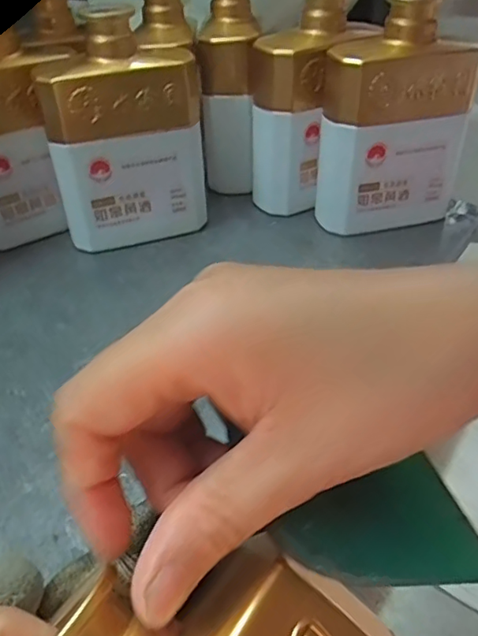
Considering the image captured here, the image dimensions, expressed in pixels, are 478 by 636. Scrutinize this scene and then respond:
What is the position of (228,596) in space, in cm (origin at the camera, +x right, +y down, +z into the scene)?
(-0.3, 7.7, 14.8)

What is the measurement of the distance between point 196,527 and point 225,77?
0.402 meters

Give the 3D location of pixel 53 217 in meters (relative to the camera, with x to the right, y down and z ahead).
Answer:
(-0.155, -0.084, 0.448)

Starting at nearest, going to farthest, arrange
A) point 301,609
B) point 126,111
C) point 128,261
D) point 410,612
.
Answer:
point 301,609 < point 410,612 < point 126,111 < point 128,261

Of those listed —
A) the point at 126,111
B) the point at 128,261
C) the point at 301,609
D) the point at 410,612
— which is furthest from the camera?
the point at 128,261

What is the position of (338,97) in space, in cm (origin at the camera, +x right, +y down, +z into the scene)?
(7.1, -15.8, 38.3)

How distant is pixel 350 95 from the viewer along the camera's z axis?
37.4 centimetres

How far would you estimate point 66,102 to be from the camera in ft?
1.170

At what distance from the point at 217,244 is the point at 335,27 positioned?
0.188 m

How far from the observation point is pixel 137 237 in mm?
437

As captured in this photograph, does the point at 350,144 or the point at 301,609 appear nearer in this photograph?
the point at 301,609

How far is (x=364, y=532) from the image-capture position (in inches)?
5.64

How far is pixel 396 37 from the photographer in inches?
14.36

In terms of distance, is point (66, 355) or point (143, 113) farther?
point (143, 113)

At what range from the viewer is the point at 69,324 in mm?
367

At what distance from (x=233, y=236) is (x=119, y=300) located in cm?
12.0

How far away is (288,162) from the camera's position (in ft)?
1.445

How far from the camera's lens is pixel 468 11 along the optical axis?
1.089 metres

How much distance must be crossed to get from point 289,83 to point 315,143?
0.054m

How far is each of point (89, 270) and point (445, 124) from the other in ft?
0.948

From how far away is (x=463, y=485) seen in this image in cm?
38.6

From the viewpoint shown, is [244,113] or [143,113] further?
[244,113]

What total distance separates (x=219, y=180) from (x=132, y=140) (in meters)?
0.126
